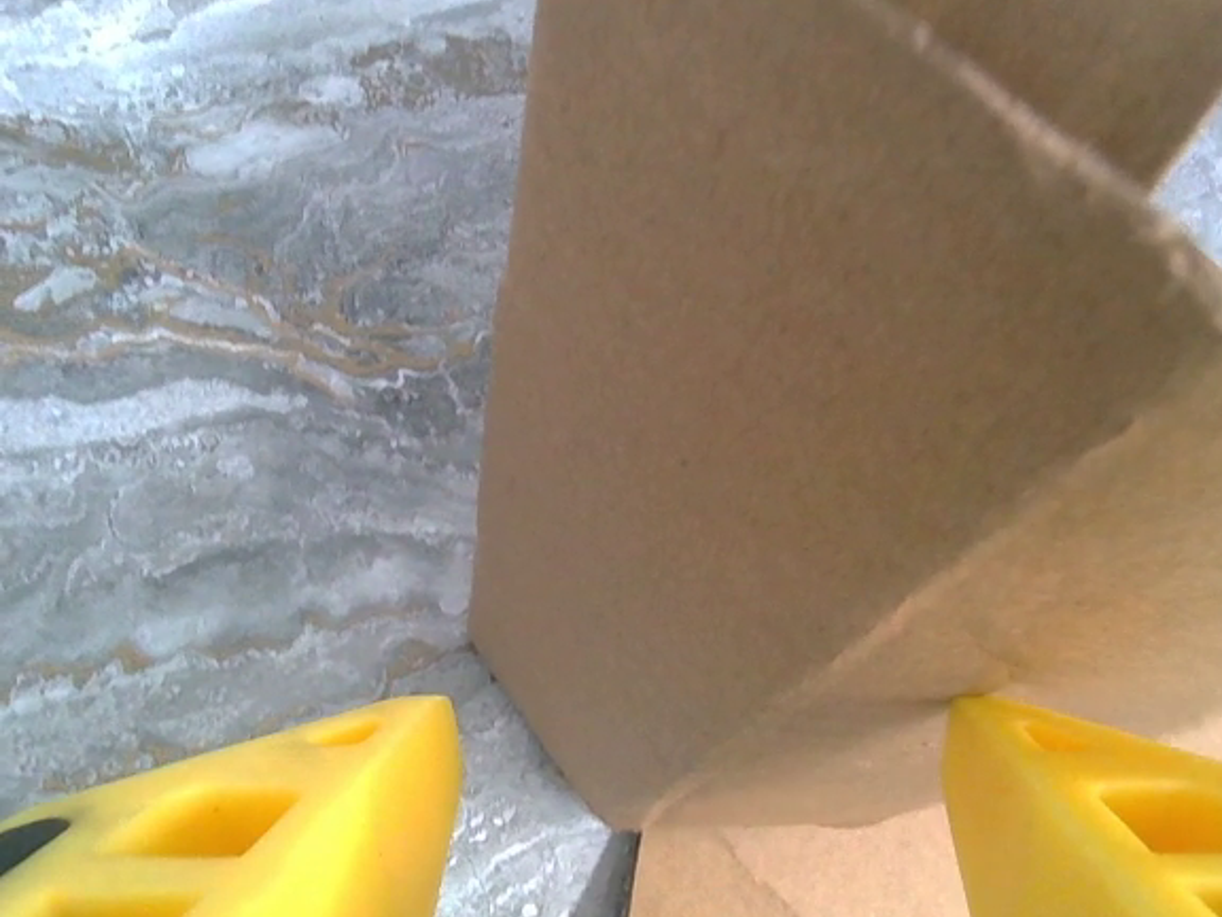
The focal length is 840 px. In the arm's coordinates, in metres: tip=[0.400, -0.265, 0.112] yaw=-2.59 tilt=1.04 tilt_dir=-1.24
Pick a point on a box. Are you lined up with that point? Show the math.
Box: at (883, 419)
Where the gripper would land if it went straight down: (545, 830)
Offset right in the picture ≈ -0.002 m
Offset up in the picture ≈ 0.014 m
Picture right, in the arm's axes = (cos(yaw), sin(yaw)) = (cos(-2.59), sin(-2.59)) = (-0.852, -0.524)
Picture up, in the arm's axes = (-sin(yaw), cos(yaw)) = (0.524, -0.852)
Move = offset right × picture right + offset up × picture up = -0.002 × (-0.852, -0.524) + 0.014 × (0.524, -0.852) = (0.009, -0.011) m
Goal = tip + move = (0.400, -0.265) + (0.009, -0.011) = (0.409, -0.276) m
Distance to move = √(0.009² + (-0.011)²) = 0.014 m
Lined up (within 0.02 m)? 0.014 < 0.02, so yes
